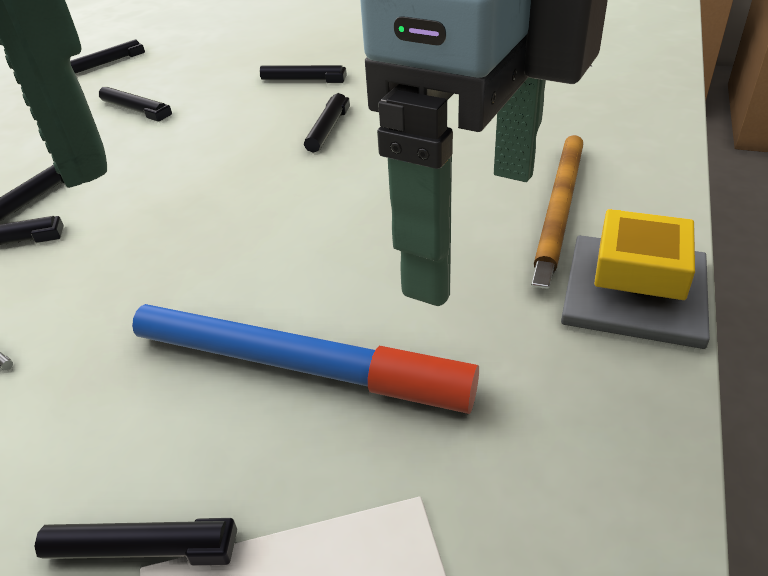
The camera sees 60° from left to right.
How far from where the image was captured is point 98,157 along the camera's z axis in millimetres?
155

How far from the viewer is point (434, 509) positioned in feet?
1.094

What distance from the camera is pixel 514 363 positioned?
0.402m

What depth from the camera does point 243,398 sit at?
15.57 inches

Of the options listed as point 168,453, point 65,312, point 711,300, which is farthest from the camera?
point 65,312

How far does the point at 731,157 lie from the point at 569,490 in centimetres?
191.8

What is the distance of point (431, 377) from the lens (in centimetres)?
36.5

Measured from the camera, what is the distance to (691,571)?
0.991 ft

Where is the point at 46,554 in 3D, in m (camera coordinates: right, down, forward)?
(-0.161, 0.127, 0.318)

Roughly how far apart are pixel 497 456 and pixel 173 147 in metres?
0.443

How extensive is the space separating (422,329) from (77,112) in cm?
30.4

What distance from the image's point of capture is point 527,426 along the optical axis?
1.205 ft

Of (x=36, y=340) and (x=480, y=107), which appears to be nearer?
(x=480, y=107)

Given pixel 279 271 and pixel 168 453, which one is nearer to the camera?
pixel 168 453

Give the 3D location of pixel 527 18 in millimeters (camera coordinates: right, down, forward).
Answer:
(52, -97, 240)

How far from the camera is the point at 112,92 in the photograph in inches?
27.62

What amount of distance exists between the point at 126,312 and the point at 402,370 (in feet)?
0.693

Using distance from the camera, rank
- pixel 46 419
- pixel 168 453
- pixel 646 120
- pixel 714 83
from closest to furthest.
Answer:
pixel 168 453, pixel 46 419, pixel 646 120, pixel 714 83

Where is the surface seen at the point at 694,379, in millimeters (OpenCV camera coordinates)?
(179, 53, 384)

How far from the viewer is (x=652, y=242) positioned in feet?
1.337

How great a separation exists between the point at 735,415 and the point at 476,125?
4.120ft

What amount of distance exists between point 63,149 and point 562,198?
16.10 inches
